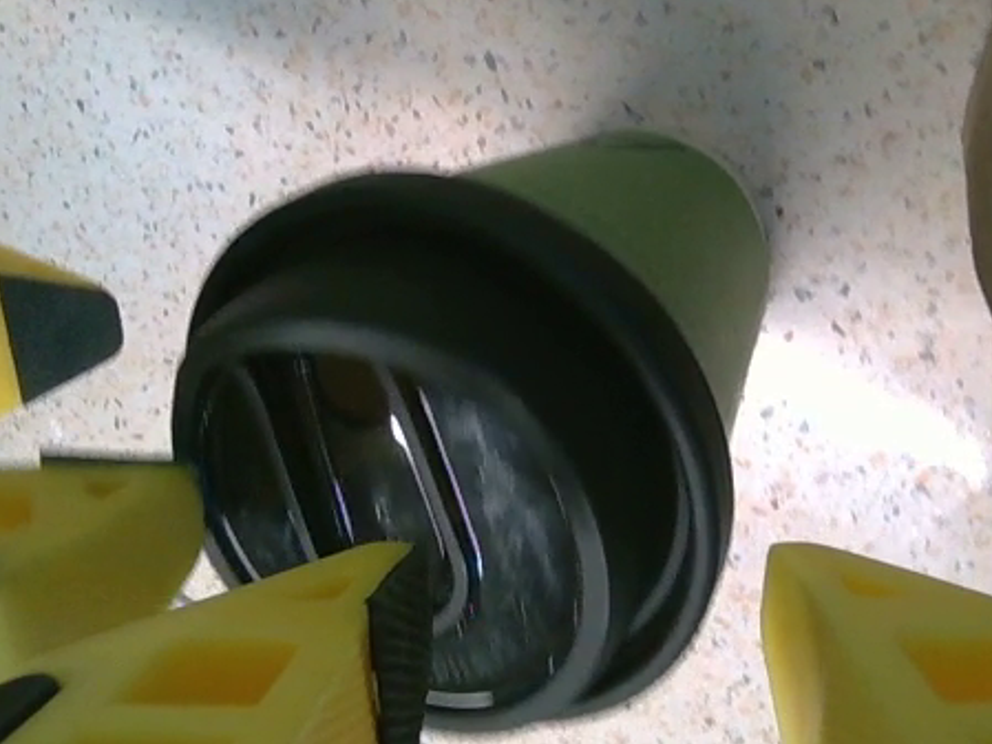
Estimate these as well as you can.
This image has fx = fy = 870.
1. What horizontal-and-vertical displacement aligns the gripper with the black lid at [425, 365]?
1.9 cm to the left / 1.8 cm up.
2. How much farther forward along the gripper's pointing direction is the black lid at [425, 365] than the fingertips?
Options: 1.5 cm | 2.7 cm
1.5 cm
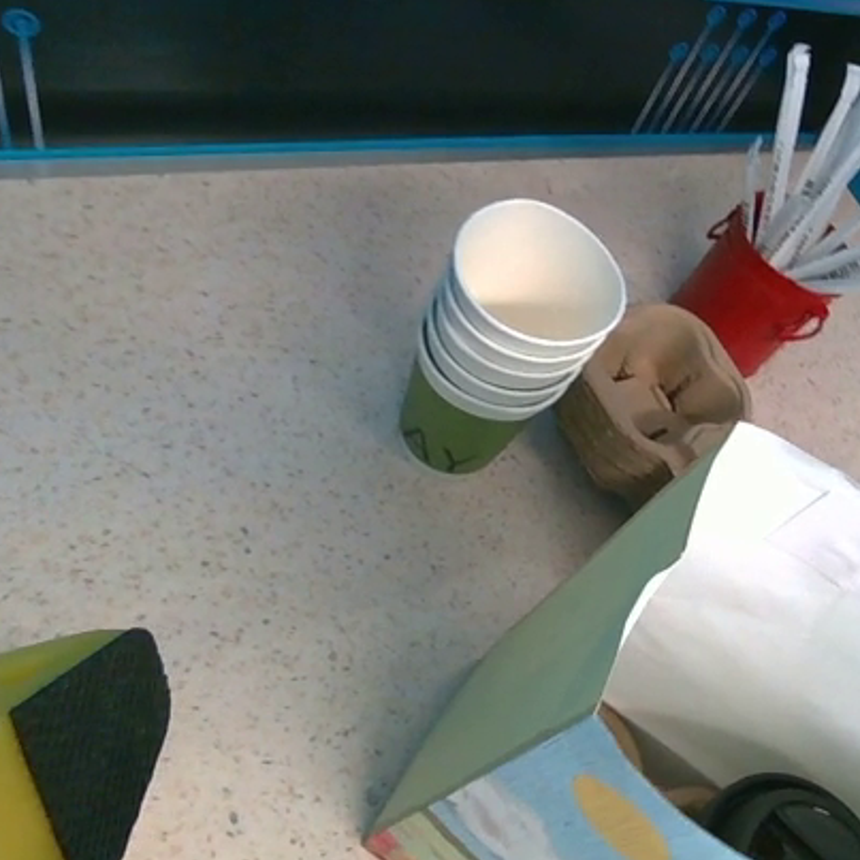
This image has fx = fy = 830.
3. How much farther forward along the gripper's pointing direction is the white paper bag at [797, 645] than the fingertips?
Options: 43.1 cm | 18.2 cm | 28.0 cm
18.2 cm
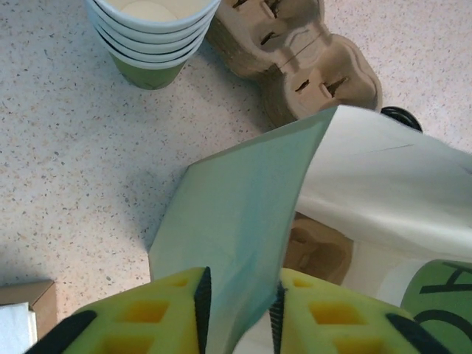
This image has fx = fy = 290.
4. How much farther forward along the gripper's pointing direction is the brown cup carrier at [276, 43] than the fingertips?
Options: 5.5 cm | 24.3 cm | 2.6 cm | 11.5 cm
24.3 cm
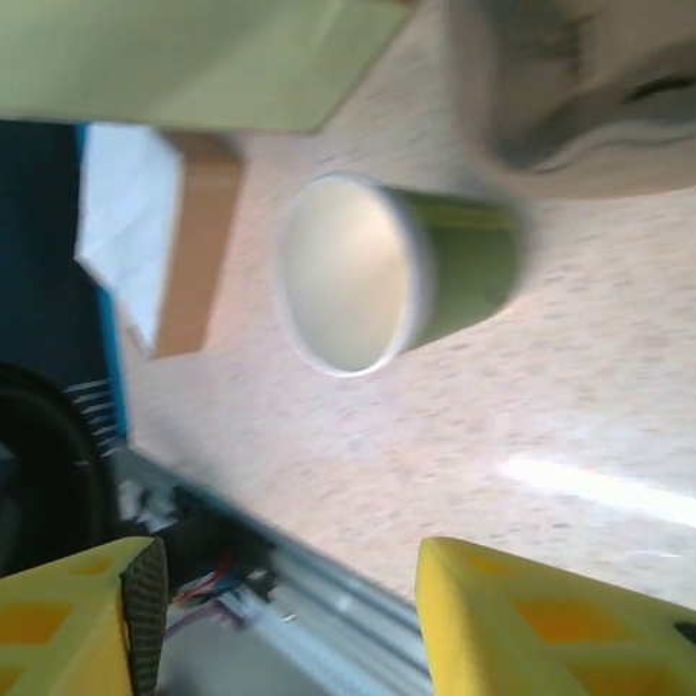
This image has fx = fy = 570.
5. How much farther forward along the gripper's pointing direction is the cup at [387, 268] than the fingertips?
Options: 27.8 cm | 17.4 cm | 10.9 cm | 6.9 cm
17.4 cm
